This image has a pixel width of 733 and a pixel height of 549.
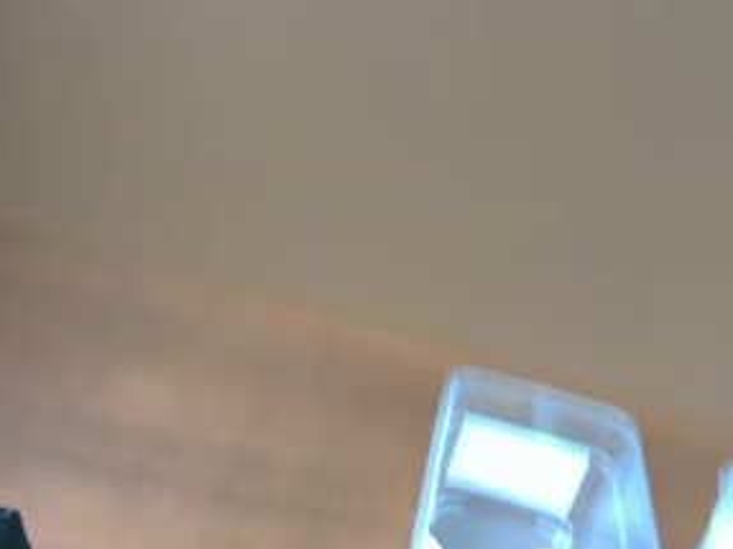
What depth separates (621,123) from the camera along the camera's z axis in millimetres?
628

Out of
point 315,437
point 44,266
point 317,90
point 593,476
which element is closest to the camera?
point 593,476

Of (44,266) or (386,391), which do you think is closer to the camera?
(386,391)

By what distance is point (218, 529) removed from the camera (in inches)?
20.63

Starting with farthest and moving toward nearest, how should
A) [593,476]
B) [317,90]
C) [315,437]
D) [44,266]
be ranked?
[44,266]
[317,90]
[315,437]
[593,476]

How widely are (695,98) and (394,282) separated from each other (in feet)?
0.963

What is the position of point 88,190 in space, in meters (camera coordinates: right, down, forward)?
(-0.244, -0.075, 0.752)

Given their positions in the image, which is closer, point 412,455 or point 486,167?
point 412,455

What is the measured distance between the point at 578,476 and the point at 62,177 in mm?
505

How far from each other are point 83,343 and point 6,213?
19.6cm

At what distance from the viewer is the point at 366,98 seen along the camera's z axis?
66.0 cm

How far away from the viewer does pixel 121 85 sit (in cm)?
69.7

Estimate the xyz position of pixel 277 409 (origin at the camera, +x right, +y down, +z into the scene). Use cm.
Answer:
(-6.6, 10.1, 63.4)

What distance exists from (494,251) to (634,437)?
22.3cm

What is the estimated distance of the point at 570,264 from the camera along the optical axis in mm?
694

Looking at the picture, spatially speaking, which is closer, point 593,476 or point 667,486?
point 593,476

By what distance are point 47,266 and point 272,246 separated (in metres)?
0.194

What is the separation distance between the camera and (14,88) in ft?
2.356

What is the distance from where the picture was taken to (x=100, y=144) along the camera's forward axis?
72.7cm

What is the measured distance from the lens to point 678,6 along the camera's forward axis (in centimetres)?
57.7

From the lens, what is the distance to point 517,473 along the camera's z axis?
0.574m

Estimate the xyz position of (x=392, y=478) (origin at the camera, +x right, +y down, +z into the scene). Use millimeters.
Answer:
(19, 145, 593)

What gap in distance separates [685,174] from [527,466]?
0.262 metres
